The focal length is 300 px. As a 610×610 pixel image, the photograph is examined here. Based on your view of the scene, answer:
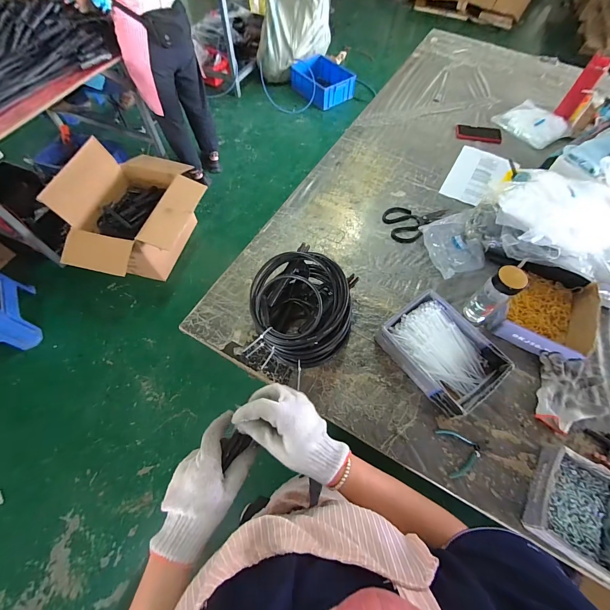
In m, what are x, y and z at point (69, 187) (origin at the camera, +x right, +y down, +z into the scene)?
(-1.092, -0.545, 1.416)

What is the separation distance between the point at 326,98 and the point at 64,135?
1884 millimetres

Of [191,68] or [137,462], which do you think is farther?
[191,68]

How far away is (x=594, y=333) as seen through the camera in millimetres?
763

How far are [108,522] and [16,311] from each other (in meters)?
1.100

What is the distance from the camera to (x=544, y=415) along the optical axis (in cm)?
66.7

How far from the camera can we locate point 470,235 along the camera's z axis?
0.892m

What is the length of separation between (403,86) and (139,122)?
1928mm

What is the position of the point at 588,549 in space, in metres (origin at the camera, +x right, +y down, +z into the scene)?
(0.517, 0.445, 0.556)

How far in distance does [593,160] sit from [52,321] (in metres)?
2.352

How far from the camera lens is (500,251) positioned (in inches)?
32.94

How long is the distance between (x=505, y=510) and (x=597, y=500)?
0.577ft

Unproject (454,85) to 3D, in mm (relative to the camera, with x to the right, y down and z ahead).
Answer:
(647, -951, 1323)

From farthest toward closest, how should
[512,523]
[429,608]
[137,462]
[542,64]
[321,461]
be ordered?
1. [542,64]
2. [137,462]
3. [512,523]
4. [321,461]
5. [429,608]

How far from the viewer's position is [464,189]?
1.026 meters

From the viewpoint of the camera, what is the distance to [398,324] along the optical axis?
76.2 cm

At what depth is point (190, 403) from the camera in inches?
55.95

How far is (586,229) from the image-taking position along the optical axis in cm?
84.3

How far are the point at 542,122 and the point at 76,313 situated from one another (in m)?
2.300

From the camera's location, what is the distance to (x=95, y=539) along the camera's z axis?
1169 mm

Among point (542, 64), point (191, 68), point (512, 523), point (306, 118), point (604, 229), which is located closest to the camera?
point (512, 523)

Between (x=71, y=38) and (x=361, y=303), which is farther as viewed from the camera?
(x=71, y=38)

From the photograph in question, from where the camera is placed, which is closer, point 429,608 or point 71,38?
point 429,608
